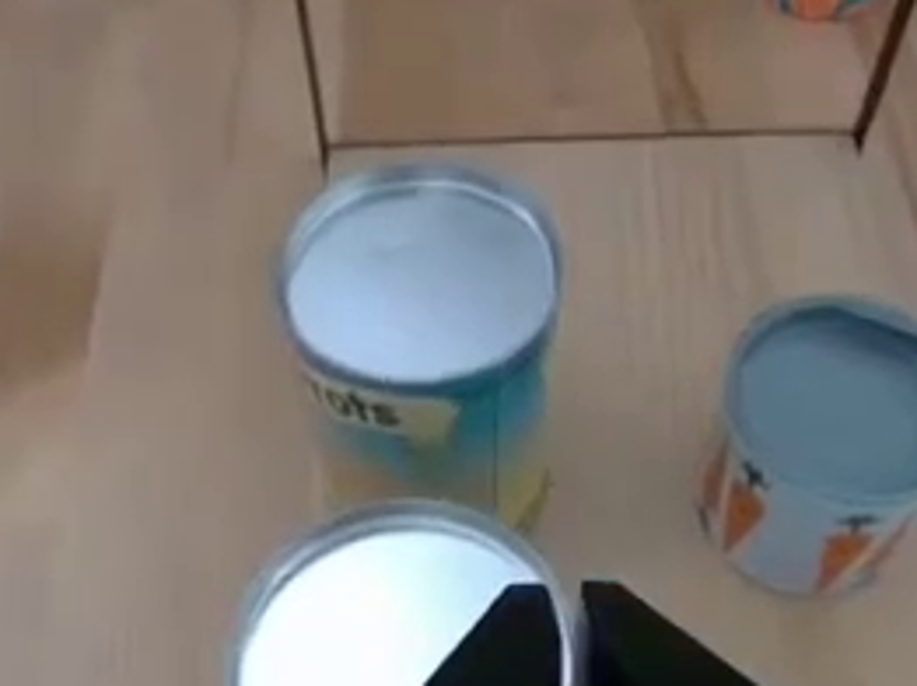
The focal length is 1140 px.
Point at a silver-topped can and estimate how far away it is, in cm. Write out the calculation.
Position in the image: (848, 411)
Opposite edges: (804, 594), (876, 305)
Span in pixels = sqrt((876 - 804)**2 + (594 - 305)**2) = 298 px
Real span ~ 8.4 cm
Depth = focal length * real span / span in pixels = 1140 * 8.4 / 298 = 32.1 cm
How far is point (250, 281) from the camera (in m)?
0.456
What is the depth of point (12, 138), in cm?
50.6
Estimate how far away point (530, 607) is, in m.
0.100
